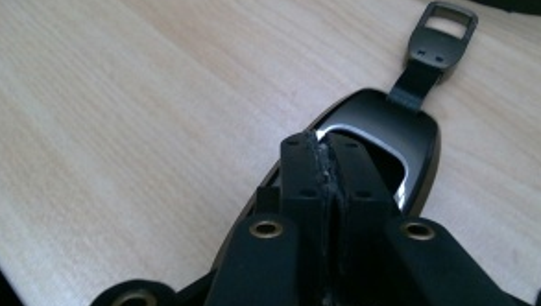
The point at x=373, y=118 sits 11.2 centimetres from the camera.
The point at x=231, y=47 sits 16.1 centimetres from the camera.
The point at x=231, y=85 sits 15.0 centimetres from the camera.
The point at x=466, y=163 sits 12.8 centimetres from the camera.
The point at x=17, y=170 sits 13.4 centimetres from the camera.
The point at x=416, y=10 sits 16.8 centimetres from the camera.
